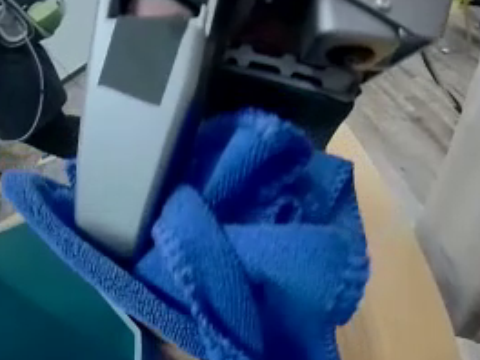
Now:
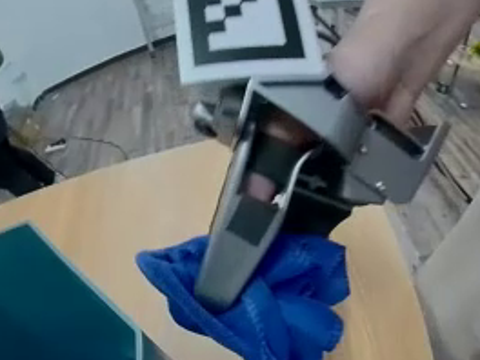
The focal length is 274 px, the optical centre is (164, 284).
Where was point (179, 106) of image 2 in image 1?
hidden
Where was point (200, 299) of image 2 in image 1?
moved
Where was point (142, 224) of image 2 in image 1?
hidden
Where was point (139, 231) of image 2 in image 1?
hidden
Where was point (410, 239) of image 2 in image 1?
[411, 192]
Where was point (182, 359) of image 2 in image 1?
hidden
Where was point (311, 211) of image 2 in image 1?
moved
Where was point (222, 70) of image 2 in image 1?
moved
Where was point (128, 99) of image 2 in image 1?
hidden
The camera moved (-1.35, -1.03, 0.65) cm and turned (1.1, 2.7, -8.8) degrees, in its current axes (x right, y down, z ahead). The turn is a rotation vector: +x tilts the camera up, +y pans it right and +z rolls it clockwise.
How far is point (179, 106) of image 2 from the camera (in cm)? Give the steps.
Same point in image 1: hidden, so can't triangulate
Depth by eye ≈ 206.5 cm
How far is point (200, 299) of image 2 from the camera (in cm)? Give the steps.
Same point in image 1: it moved, so can't triangulate
Depth by eye ≈ 16.4 cm
